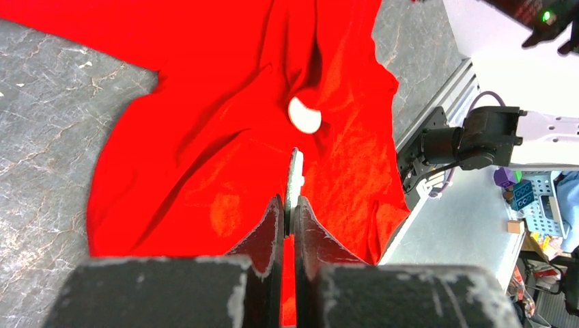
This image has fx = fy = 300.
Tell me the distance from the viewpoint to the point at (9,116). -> Maybe 21 centimeters.
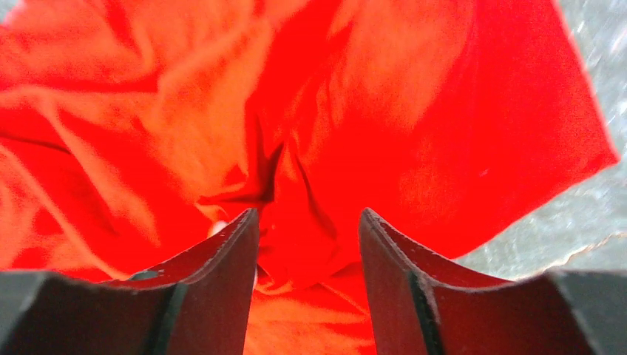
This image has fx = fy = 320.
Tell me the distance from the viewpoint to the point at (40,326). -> Maybe 3 centimeters.
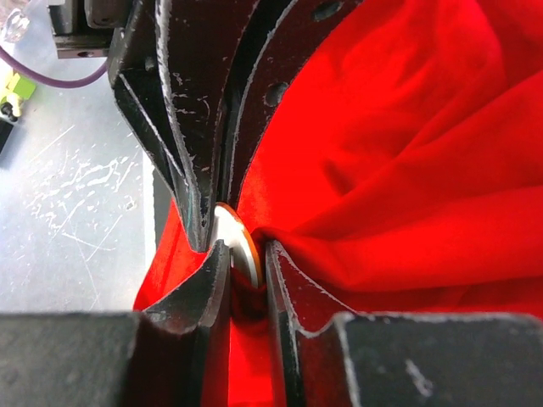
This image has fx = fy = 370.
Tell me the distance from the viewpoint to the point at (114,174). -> Maybe 36 centimeters.
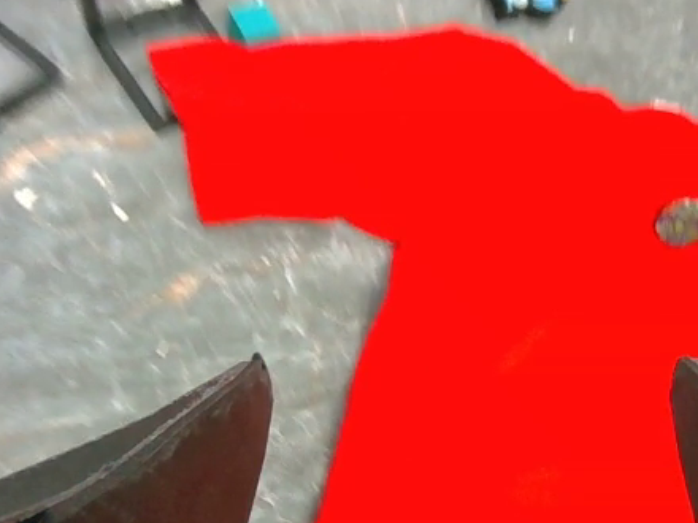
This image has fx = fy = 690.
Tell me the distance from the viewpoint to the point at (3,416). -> Maybe 38 centimeters.
